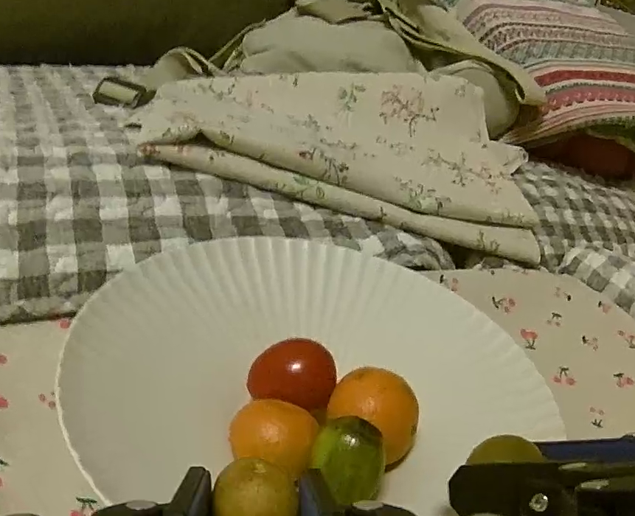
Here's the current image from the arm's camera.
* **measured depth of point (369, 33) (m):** 0.621
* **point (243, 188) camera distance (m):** 0.343
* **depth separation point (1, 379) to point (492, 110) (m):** 0.314
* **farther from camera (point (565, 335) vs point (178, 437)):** point (565, 335)
